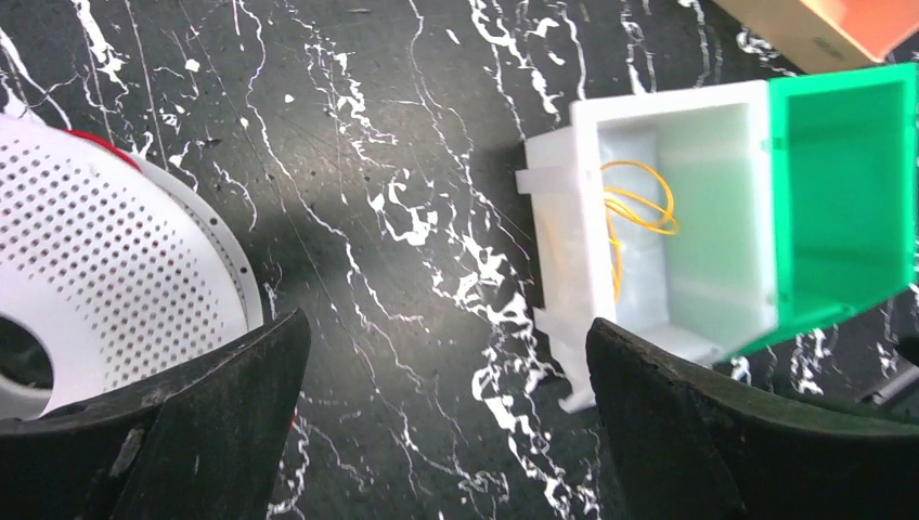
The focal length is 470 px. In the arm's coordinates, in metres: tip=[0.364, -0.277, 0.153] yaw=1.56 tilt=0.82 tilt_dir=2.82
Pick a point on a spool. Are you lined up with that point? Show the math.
Spool: pixel (109, 272)
Going straight down, the gripper lands at: (374, 270)
Error right in the image ~ -0.114 m
Error up in the image ~ 0.011 m
Image right, in the arm's axes = (cos(yaw), sin(yaw)) = (cos(1.56), sin(1.56)) = (0.011, 1.000)
Image up, in the arm's axes = (-sin(yaw), cos(yaw)) = (-1.000, 0.011)
Move = error right * image right + error up * image up = -0.114 * (0.011, 1.000) + 0.011 * (-1.000, 0.011) = (-0.012, -0.114) m
Target = tip + move = (0.364, -0.277) + (-0.012, -0.114) = (0.352, -0.391) m
Distance to move = sqrt((-0.012)**2 + (-0.114)**2) = 0.115 m
Lined up (within 0.02 m)? 0.115 >= 0.02, so no
